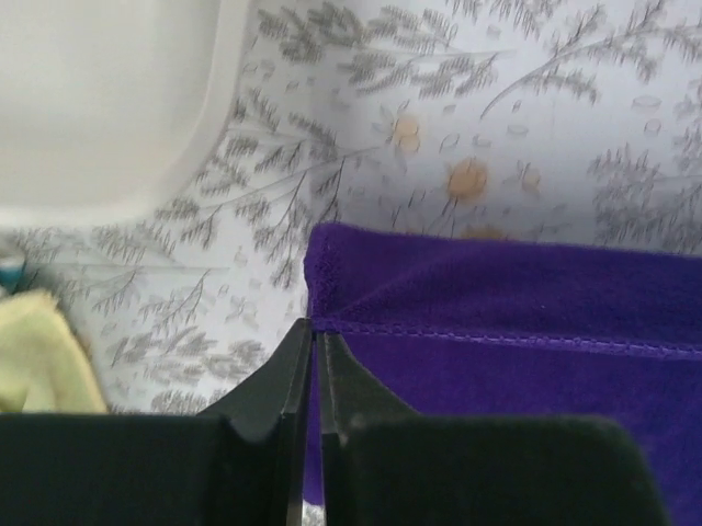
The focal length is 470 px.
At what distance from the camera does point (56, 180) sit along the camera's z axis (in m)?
0.200

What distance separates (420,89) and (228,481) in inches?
8.36

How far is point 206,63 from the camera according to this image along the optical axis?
220 millimetres

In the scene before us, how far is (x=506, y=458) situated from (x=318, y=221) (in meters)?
0.213

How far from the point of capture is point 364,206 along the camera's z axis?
0.238 meters

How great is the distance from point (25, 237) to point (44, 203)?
0.112 m

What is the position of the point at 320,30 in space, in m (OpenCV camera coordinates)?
(-0.014, -0.106, 0.215)

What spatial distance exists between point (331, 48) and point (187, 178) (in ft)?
0.340

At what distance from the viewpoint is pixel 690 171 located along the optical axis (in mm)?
227

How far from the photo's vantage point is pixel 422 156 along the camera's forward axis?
23.0cm

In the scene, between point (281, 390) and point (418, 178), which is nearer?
point (281, 390)

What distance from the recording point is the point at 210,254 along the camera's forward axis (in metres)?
0.249

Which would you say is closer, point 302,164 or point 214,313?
point 302,164

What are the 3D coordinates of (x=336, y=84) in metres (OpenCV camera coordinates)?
(-0.007, -0.084, 0.222)

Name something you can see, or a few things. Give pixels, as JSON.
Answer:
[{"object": "purple towel", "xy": [568, 362]}]

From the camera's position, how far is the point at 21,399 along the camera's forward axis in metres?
0.249

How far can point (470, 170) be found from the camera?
23.1cm

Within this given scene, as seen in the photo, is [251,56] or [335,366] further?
[251,56]
